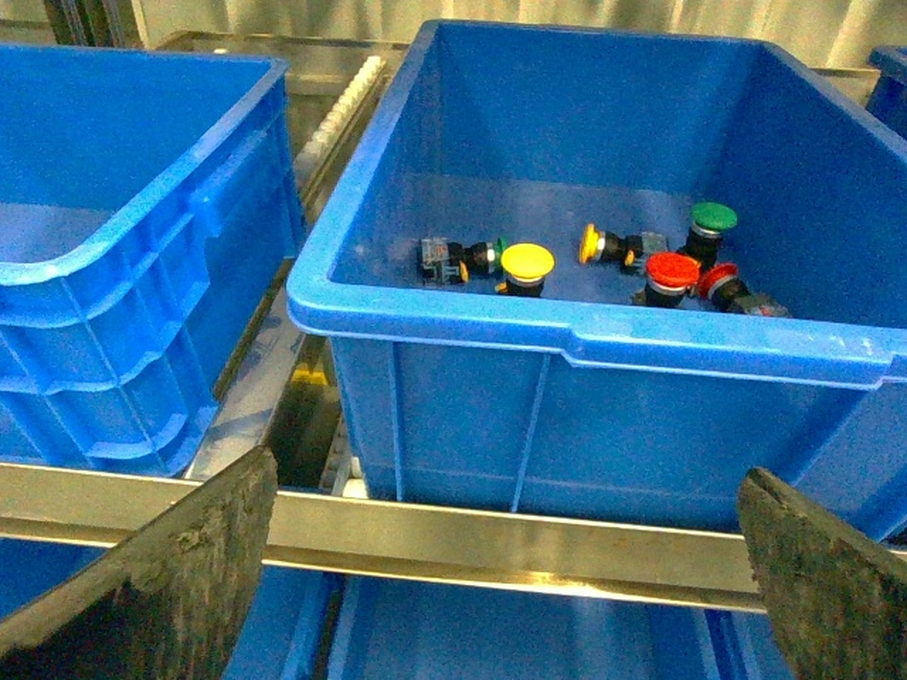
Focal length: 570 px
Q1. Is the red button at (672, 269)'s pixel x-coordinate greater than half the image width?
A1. yes

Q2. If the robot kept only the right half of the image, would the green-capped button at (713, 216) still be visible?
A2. yes

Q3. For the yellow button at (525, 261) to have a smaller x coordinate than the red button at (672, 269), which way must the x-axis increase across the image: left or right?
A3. right

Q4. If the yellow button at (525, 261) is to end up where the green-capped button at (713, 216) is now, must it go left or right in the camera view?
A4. right

